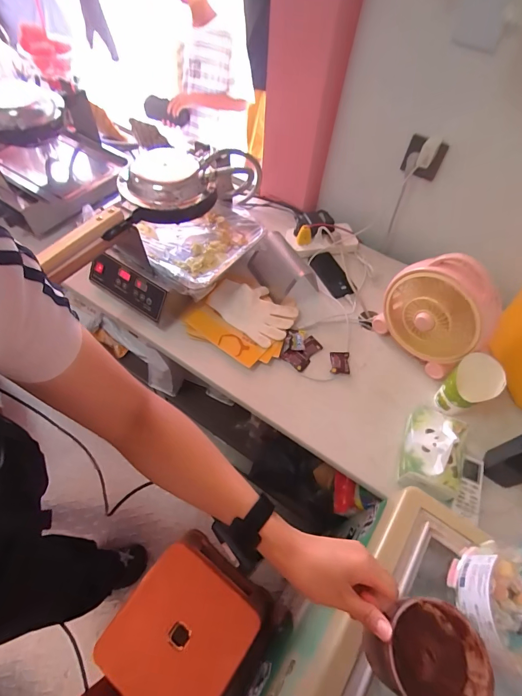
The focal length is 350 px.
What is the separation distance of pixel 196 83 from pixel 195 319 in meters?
1.32

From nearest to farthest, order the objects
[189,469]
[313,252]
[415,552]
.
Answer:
[189,469]
[415,552]
[313,252]

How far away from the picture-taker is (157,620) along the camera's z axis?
77.6cm

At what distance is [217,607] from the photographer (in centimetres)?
79.5

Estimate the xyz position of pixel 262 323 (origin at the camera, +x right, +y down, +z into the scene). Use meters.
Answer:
(0.004, -0.057, 0.794)

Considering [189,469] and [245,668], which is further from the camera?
[245,668]

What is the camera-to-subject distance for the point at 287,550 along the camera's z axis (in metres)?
0.37

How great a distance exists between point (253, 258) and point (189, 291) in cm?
24.9

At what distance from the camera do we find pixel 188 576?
825mm

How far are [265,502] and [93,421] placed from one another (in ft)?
0.69

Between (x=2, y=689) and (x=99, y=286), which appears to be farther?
(x=2, y=689)

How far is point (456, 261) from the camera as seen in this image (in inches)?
24.75

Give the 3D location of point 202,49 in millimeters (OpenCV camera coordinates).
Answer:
(-239, -1221, 1428)

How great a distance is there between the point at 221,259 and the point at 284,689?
766 mm

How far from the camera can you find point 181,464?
0.37 m

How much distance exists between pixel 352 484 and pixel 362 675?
39.0 cm

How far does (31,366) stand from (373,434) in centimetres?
60.1

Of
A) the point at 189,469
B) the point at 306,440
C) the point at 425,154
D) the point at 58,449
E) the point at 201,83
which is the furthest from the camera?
the point at 201,83

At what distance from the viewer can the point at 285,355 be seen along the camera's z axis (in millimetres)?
765

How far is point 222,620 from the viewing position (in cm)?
78.0

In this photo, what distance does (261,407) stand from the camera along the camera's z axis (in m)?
0.71

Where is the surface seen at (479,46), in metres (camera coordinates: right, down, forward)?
(0.426, -0.587, 0.679)
